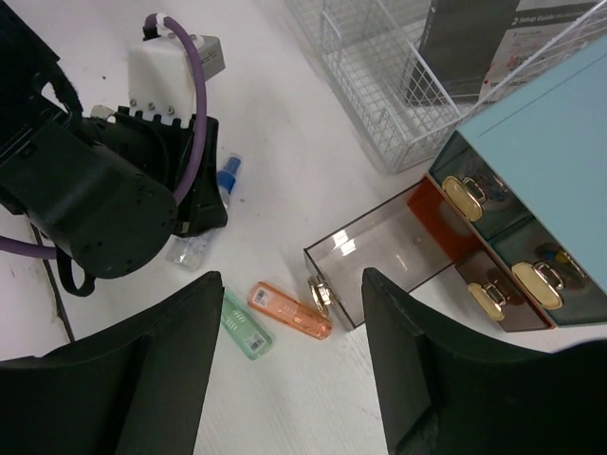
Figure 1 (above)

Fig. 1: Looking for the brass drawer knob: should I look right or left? Right.
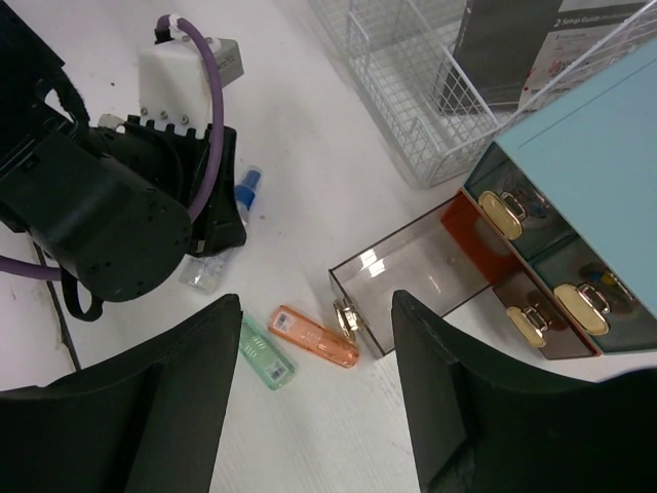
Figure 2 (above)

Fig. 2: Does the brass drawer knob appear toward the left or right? Right.
